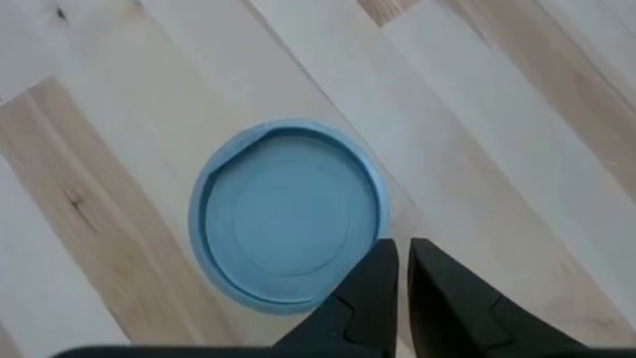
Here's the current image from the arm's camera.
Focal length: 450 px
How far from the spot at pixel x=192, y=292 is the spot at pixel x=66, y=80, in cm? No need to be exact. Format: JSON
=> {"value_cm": 12}
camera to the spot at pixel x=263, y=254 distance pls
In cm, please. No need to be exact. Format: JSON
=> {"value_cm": 15}
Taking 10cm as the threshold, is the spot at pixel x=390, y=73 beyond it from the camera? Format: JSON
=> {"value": true}
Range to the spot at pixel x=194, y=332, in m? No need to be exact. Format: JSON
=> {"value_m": 0.20}
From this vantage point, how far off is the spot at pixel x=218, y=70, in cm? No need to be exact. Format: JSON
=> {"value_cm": 22}
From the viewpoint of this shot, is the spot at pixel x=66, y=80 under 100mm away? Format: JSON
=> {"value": false}
